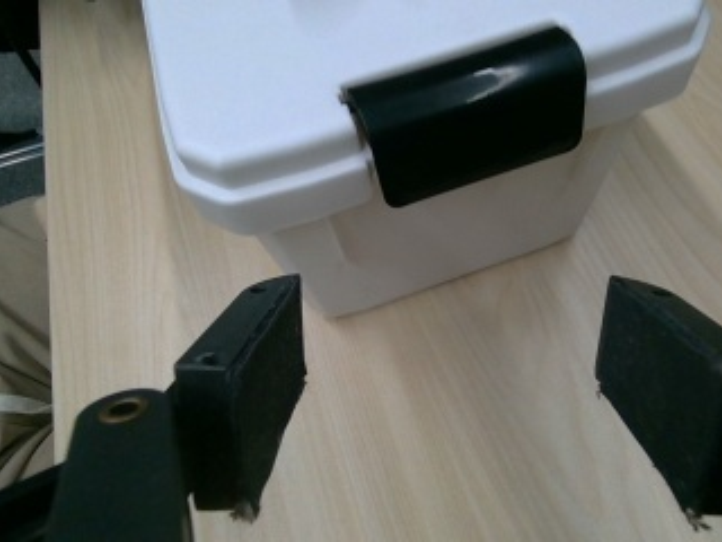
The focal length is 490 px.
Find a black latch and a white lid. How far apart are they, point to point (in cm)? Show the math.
Black latch: pixel (465, 118), depth ≈ 14.2 cm
White lid: pixel (256, 62), depth ≈ 15.2 cm
Gap in the image plane ≈ 6.7 cm
Depth gap = 15.2 − 14.2 = 1.0 cm
Straight-line distance = √(gap in the image plane² + depth gap²) = √(6.7² + 1.0²) = 6.8 cm
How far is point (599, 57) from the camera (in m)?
0.147
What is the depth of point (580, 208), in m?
0.248
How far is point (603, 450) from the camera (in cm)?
23.1
